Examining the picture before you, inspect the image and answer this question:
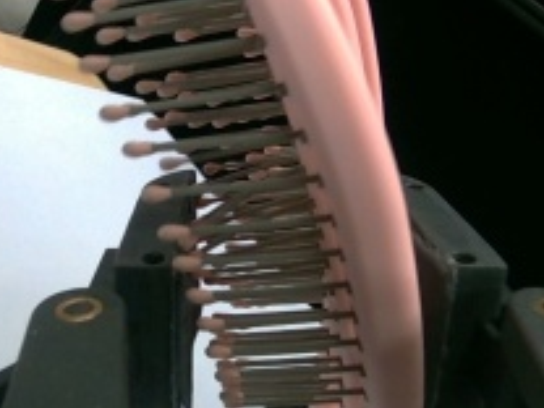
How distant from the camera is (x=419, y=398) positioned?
7.7 centimetres

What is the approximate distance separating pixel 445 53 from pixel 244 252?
109.9 centimetres

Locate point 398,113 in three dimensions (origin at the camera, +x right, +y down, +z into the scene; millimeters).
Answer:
(248, -180, 1145)

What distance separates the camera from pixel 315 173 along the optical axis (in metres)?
0.071

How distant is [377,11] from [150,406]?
117.7 centimetres

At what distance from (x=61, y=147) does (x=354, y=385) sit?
371 mm

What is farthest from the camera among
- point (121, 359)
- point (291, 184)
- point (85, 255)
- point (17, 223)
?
point (85, 255)

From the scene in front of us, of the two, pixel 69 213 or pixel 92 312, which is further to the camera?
pixel 69 213

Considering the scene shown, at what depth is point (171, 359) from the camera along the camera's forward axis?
8.2 centimetres

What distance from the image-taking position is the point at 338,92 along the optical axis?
6.6 cm

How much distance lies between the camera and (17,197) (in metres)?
0.329

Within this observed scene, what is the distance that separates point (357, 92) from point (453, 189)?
1.084 metres

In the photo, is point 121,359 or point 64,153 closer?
point 121,359

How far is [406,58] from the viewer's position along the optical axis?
1131 millimetres

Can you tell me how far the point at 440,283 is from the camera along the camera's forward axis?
82 mm

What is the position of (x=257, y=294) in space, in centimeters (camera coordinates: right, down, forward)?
(-0.2, 1.3, 8.5)

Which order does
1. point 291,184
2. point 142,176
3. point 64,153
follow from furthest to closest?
point 142,176
point 64,153
point 291,184

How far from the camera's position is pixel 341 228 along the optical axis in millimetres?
71

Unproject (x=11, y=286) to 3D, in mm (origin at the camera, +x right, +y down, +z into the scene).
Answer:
(-131, 41, 276)

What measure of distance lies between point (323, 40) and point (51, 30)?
4.957ft

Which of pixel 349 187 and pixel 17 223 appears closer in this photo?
pixel 349 187

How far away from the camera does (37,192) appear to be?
345 mm

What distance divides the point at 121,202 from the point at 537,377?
0.371 metres
